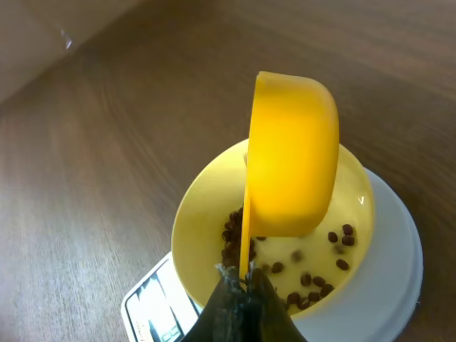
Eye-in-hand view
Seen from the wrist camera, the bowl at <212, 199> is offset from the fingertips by 1.0 inches to the left.
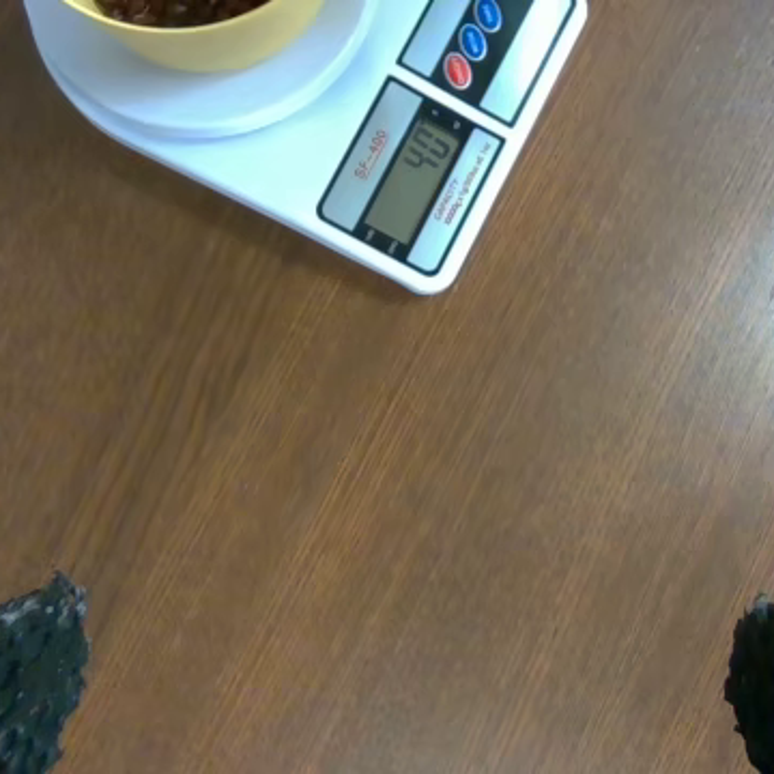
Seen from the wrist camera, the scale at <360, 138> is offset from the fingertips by 1.0 inches to the left.
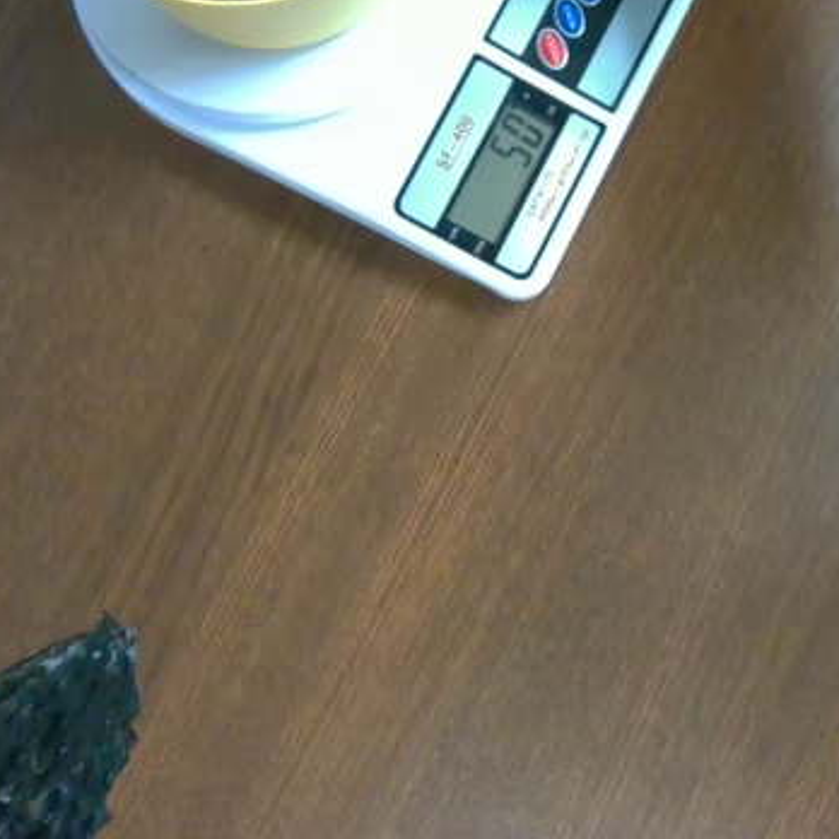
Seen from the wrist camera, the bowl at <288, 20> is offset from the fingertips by 2.7 inches to the left.
